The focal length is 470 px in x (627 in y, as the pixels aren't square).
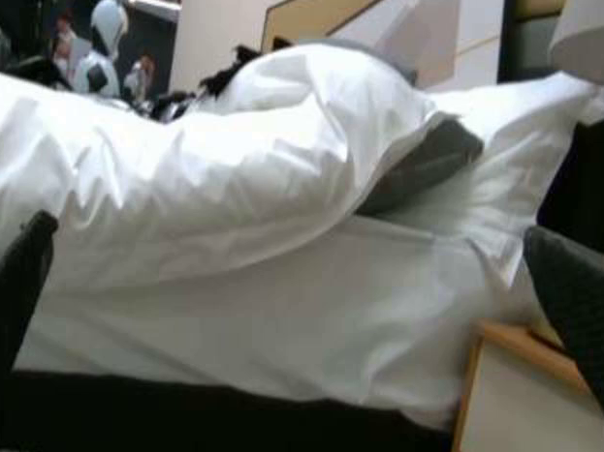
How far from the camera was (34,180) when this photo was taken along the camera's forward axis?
45.5 cm

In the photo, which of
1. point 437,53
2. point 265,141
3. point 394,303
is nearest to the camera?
point 265,141

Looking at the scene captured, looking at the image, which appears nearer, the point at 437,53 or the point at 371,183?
the point at 371,183

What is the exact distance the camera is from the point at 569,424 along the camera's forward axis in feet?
2.063

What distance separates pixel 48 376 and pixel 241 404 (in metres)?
0.247

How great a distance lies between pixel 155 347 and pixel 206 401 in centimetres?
10.1

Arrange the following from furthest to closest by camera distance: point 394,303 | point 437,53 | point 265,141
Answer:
point 437,53, point 394,303, point 265,141

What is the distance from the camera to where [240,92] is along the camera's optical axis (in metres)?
0.848

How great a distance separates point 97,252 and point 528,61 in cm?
95.2

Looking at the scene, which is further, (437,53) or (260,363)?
(437,53)

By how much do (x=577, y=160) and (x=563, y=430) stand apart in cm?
45.9

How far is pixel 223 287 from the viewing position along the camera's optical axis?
575 mm

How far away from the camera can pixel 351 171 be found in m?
0.647

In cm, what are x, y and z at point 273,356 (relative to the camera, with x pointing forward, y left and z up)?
(63.0, 3.9, -13.1)

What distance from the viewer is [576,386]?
62.2cm

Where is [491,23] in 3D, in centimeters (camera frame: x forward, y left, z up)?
(111.6, -42.2, 34.3)

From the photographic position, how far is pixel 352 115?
69.0 cm

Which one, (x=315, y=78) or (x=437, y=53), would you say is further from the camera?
(x=437, y=53)

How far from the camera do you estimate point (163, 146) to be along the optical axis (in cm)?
53.7

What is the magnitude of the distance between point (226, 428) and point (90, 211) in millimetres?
294

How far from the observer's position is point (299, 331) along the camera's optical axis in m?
0.648

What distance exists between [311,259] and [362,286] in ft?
0.322

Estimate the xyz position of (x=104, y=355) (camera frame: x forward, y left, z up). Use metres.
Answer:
(0.524, 0.228, -0.113)
